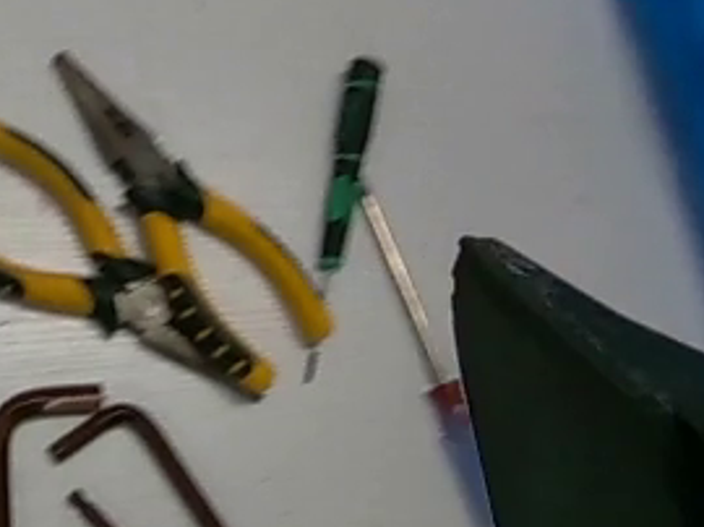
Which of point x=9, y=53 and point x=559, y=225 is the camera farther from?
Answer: point x=559, y=225
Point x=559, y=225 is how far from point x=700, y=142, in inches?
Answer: roughly 3.2 inches
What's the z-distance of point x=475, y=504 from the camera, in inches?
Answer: roughly 18.0 inches
